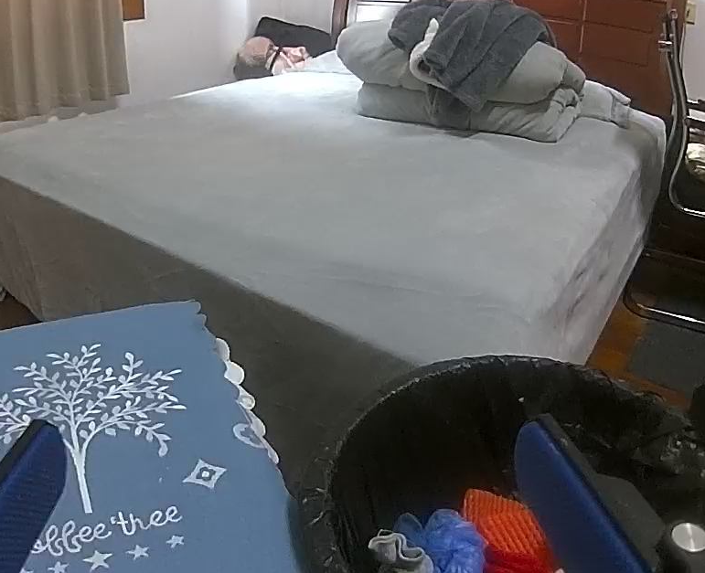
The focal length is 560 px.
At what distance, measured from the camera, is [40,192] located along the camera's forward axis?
1153 millimetres

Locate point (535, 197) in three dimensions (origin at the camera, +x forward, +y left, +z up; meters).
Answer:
(1.085, -0.373, 0.175)

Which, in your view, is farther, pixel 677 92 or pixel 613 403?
pixel 677 92

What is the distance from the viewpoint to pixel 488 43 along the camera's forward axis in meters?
1.413

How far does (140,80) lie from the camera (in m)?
2.425

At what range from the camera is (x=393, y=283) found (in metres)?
0.763

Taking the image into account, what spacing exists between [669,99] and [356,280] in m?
1.891

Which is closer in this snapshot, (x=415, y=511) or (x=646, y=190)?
(x=415, y=511)

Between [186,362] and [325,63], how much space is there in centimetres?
225.6

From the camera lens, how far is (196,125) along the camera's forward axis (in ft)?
5.162

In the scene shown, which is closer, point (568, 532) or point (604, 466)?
point (568, 532)

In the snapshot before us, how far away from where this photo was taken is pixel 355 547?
416mm

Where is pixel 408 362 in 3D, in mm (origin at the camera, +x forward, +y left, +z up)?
(670, -68, -91)

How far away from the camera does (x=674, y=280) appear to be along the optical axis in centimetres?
172.7

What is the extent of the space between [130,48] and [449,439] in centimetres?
247.9

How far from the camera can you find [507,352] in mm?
672

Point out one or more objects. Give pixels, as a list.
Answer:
- black liner (693, 443)

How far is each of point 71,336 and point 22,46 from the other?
187.2cm
